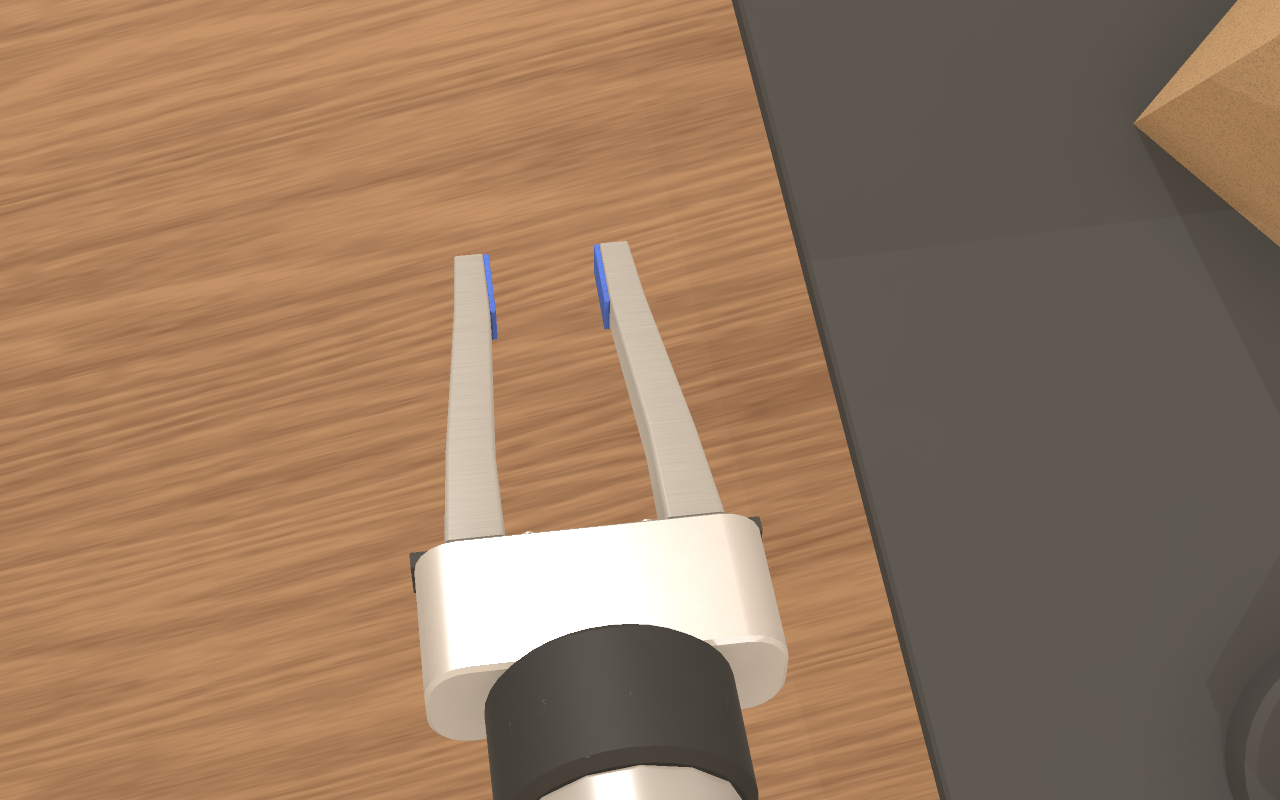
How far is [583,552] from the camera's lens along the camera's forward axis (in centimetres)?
53.1

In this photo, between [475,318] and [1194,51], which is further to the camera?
[1194,51]

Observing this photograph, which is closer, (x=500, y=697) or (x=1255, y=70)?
(x=500, y=697)

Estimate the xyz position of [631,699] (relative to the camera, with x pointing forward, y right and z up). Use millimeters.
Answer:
(479, -2, -76)

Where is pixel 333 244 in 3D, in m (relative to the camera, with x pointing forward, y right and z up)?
(1.501, -0.244, 0.124)

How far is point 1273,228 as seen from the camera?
2.626 ft

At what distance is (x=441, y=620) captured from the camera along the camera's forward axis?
1.695 ft

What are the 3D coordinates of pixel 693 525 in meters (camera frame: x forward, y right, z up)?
(0.538, 0.015, -0.036)

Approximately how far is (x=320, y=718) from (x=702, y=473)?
1.001 meters

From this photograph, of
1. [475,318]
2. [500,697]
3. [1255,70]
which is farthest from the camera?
[1255,70]

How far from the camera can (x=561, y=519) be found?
149.8cm

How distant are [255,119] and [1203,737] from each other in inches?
37.58

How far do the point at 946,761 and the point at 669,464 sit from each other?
1.015 ft

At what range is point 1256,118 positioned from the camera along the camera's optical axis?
0.707 m

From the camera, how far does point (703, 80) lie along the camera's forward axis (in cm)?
150.1

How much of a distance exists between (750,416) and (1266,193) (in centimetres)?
75.4

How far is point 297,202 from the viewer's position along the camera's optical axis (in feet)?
4.926

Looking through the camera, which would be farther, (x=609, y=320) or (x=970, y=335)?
(x=970, y=335)

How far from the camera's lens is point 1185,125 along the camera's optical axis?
30.31 inches

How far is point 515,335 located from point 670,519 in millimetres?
970

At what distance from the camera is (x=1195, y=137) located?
774 mm

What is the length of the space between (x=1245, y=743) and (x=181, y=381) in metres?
0.958

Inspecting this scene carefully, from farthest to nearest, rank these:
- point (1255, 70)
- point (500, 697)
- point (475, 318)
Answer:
point (1255, 70) > point (475, 318) > point (500, 697)
